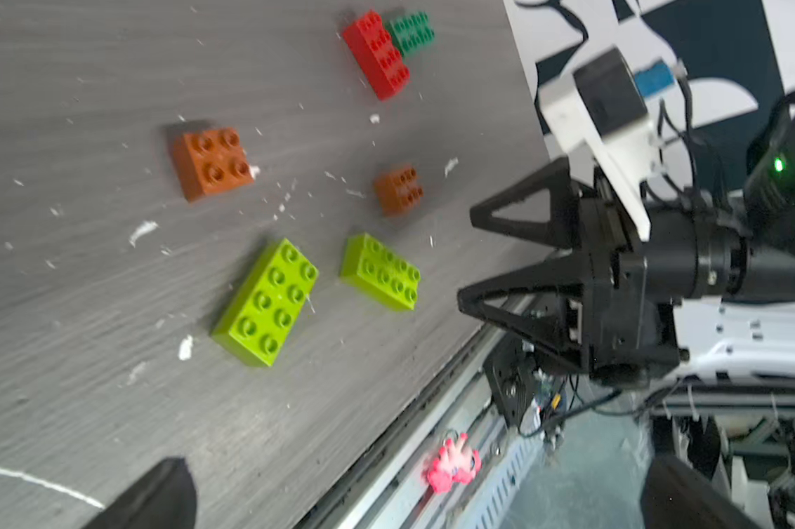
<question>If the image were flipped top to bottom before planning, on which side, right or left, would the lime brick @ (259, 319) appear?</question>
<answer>left</answer>
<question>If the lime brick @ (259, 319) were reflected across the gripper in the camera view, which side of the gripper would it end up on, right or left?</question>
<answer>right</answer>
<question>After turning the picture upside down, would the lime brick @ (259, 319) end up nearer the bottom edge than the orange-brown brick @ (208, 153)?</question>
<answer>no</answer>
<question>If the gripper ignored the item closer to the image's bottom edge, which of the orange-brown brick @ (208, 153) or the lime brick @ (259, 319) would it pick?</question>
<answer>the orange-brown brick</answer>
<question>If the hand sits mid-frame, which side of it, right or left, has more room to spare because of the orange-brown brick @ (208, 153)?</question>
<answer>right</answer>
